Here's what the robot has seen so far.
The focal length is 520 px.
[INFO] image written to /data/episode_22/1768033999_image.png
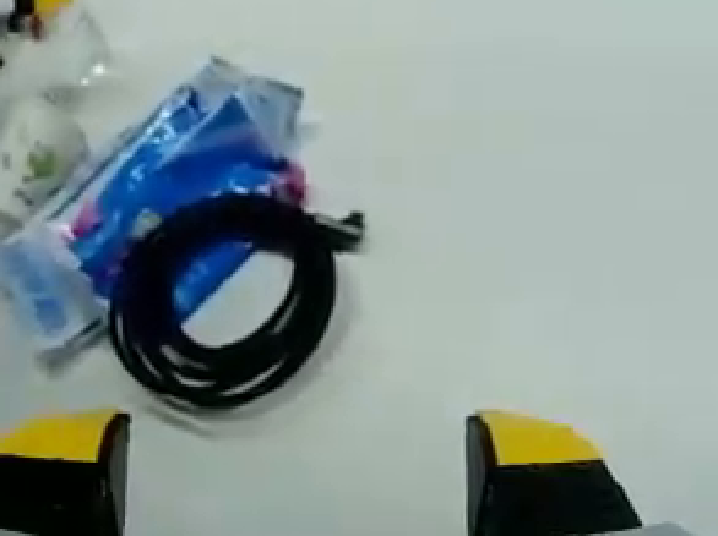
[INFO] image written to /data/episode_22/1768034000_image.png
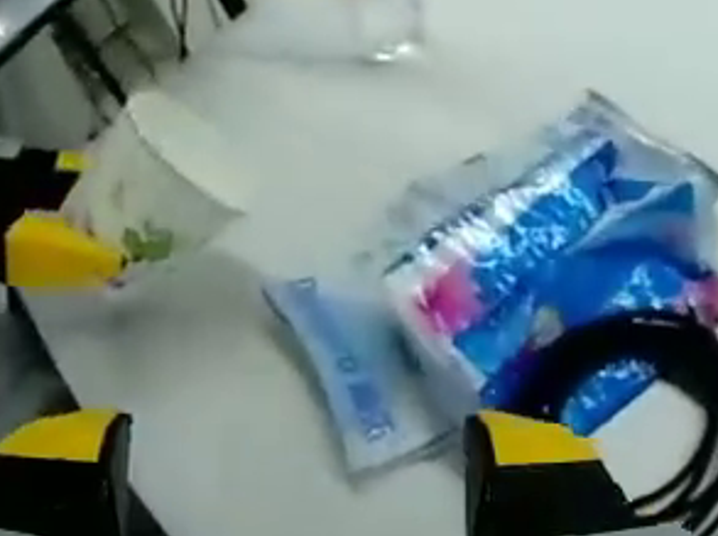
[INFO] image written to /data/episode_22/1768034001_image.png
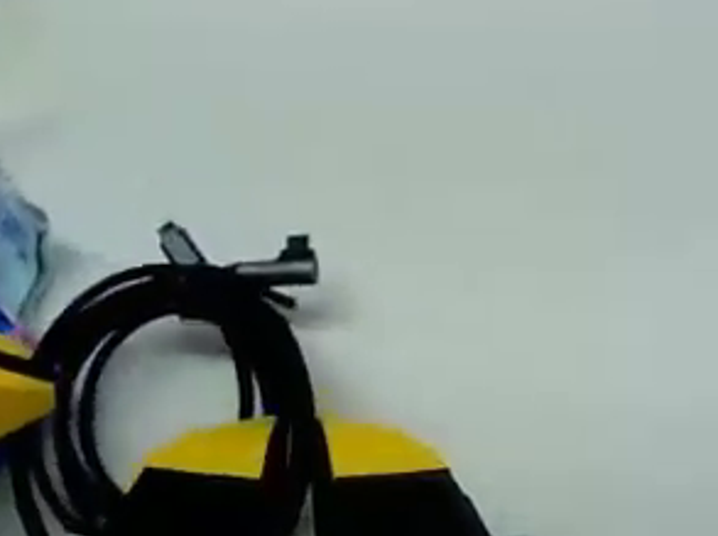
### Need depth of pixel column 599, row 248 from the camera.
The camera depth at pixel column 599, row 248 is 0.149 m.

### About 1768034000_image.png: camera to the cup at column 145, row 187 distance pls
The camera is separated from the cup at column 145, row 187 by 0.184 m.

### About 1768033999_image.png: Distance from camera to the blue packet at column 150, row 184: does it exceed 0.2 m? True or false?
True

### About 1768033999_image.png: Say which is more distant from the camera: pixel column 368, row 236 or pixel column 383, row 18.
Between pixel column 368, row 236 and pixel column 383, row 18, the object deeper in the scene is pixel column 383, row 18.

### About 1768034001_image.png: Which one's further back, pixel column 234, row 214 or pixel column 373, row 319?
Between pixel column 234, row 214 and pixel column 373, row 319, the more distant from the lens is pixel column 234, row 214.

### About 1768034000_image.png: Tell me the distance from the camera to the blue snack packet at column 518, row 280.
The range from the camera to the blue snack packet at column 518, row 280 is 0.206 m.

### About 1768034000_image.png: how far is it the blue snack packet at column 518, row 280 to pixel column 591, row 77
Measured point to point, the blue snack packet at column 518, row 280 and pixel column 591, row 77 are 0.181 m apart.

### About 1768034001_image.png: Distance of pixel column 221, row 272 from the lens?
The camera depth at pixel column 221, row 272 is 0.156 m.

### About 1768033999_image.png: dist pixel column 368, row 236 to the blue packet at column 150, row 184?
The distance separating pixel column 368, row 236 and the blue packet at column 150, row 184 is roughly 0.120 m.

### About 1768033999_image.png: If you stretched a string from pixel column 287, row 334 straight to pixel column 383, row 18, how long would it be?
The estimated distance from pixel column 383, row 18 to pixel column 287, row 334 is 0.247 m.

